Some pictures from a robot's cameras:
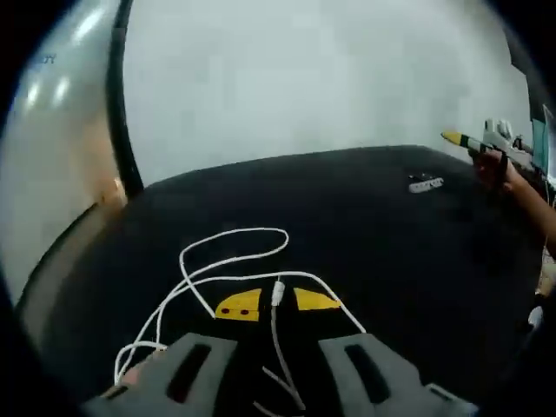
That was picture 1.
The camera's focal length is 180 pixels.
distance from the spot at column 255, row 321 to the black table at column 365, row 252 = 14.2 cm.
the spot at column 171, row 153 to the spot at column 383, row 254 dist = 64.5 cm.
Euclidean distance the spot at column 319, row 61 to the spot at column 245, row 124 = 33.3 cm.
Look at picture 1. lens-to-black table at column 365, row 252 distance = 17.3 cm.
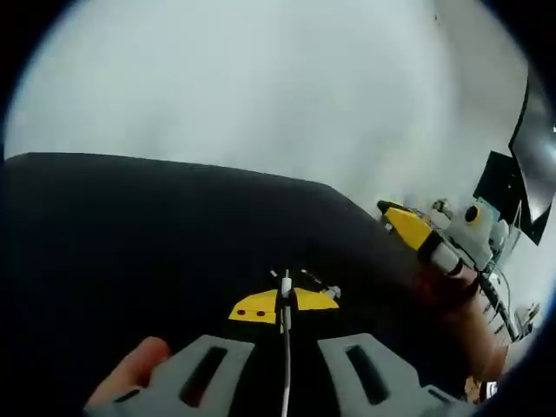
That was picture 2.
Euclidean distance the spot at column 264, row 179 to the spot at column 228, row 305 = 36.7 cm.
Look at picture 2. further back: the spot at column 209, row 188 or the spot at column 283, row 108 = The spot at column 283, row 108.
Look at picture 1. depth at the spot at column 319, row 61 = 45.9 cm.
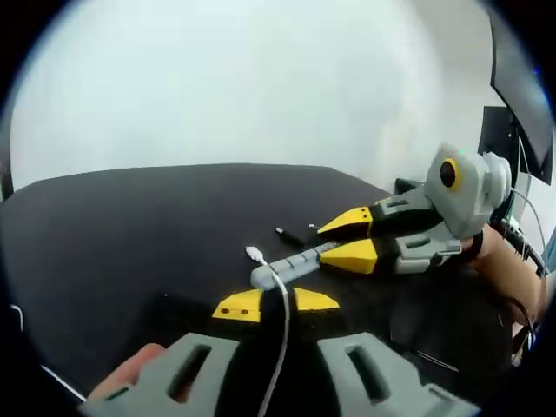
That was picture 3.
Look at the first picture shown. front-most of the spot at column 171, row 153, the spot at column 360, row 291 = The spot at column 360, row 291.
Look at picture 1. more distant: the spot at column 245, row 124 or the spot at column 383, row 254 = The spot at column 245, row 124.
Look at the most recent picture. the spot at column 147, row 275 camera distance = 10.9 cm.
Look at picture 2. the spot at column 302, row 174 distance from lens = 60.1 cm.
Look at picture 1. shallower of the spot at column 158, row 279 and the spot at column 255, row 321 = The spot at column 255, row 321.
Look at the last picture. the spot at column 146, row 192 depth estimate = 23.4 cm.
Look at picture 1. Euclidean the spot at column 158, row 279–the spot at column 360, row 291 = 20.9 cm.
